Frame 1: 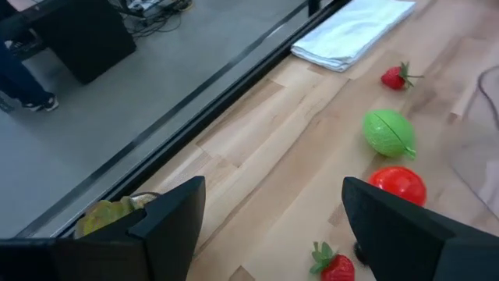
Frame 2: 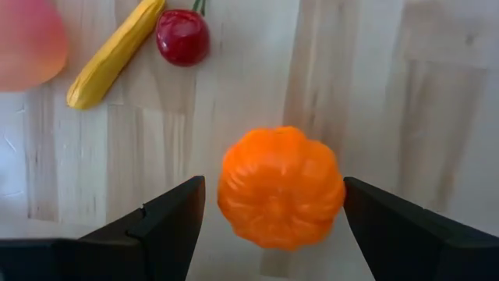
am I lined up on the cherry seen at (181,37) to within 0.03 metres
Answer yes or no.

No

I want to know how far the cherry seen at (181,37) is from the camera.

0.099 metres

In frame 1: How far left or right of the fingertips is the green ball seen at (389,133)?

0.143 metres to the right

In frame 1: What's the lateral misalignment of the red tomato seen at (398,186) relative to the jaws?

0.133 metres to the right

